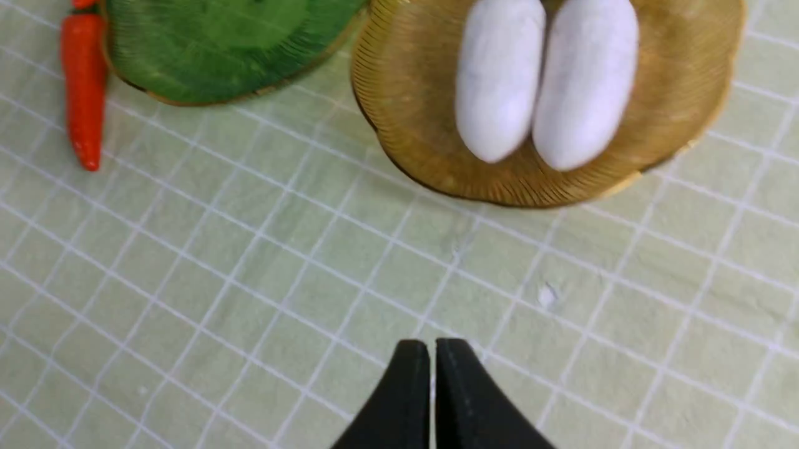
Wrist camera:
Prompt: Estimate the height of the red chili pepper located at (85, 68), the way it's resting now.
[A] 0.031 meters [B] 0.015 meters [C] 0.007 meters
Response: [A]

